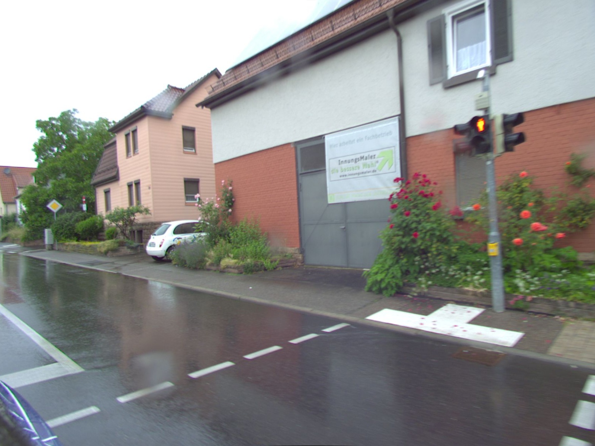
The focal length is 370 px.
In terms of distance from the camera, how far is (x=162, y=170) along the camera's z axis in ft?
64.3

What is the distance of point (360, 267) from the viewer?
997cm

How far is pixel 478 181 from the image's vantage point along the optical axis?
25.6 feet

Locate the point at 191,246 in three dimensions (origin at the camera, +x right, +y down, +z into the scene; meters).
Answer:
(-3.40, 0.74, 12.12)

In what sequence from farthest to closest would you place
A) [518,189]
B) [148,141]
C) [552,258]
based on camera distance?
1. [148,141]
2. [518,189]
3. [552,258]

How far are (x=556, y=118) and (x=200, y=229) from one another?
35.4 feet

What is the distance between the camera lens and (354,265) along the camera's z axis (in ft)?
33.1

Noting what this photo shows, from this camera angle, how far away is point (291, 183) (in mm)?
11758

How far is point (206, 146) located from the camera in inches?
846

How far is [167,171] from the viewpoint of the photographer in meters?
19.8

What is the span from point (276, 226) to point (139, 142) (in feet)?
37.8

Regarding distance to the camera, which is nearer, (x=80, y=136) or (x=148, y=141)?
(x=148, y=141)

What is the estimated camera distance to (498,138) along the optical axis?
546 cm

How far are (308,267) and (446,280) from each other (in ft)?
16.5

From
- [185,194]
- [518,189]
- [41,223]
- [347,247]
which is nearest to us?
[518,189]

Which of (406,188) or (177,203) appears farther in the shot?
(177,203)

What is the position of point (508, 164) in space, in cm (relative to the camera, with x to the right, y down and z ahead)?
(423, -114, 727)

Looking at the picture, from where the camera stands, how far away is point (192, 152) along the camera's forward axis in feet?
68.7

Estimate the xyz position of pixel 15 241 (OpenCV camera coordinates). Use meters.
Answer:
(-24.50, 1.57, 33.47)

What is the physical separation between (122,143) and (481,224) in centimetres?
2018

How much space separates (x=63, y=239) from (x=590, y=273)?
1150 inches

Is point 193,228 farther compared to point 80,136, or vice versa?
point 80,136

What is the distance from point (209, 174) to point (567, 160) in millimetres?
18091
